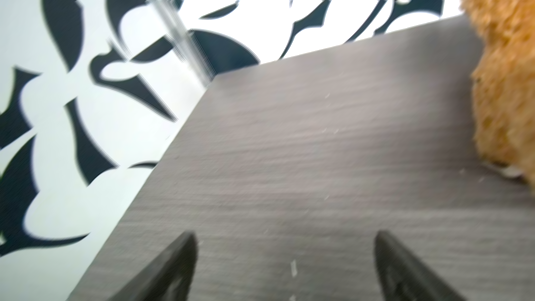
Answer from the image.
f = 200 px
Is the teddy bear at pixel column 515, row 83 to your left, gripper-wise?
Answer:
no
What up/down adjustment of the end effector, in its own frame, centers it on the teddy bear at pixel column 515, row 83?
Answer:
5.5 centimetres up
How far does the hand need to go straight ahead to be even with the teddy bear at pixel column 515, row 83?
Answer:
6.3 centimetres
